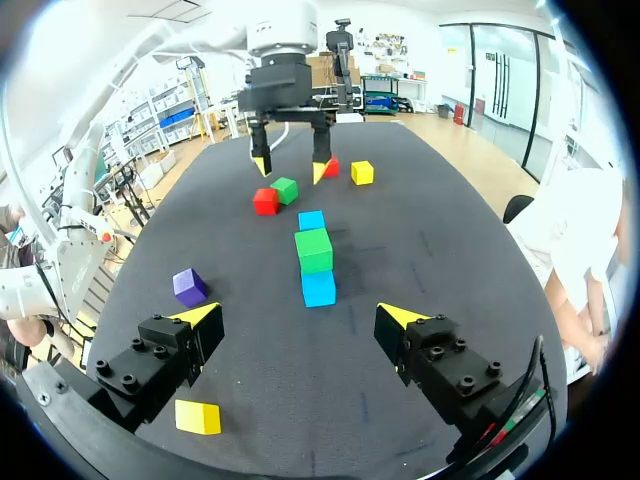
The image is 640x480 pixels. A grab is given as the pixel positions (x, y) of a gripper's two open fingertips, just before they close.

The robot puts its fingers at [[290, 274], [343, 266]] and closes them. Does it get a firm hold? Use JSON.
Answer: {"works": true}

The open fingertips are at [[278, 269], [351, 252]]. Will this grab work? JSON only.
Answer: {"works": true}

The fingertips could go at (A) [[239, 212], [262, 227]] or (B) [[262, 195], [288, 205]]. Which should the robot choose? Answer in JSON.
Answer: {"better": "B", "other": "misses"}

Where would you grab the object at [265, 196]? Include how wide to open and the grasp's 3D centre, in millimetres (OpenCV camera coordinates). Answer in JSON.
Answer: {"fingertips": [[251, 200], [281, 215]], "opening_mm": 73, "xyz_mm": [-63, -39, 322]}

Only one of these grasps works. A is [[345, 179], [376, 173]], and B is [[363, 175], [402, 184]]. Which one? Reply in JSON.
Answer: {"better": "A", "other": "finger_hits_object"}

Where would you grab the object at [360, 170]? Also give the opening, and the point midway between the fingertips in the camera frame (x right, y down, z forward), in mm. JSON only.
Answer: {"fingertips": [[348, 178], [375, 174]], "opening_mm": 52, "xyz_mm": [99, -98, 355]}

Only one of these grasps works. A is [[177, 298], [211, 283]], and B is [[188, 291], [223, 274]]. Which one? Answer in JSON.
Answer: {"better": "A", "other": "finger_hits_object"}

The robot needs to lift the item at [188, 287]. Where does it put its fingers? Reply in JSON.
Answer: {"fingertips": [[173, 320], [212, 264]]}

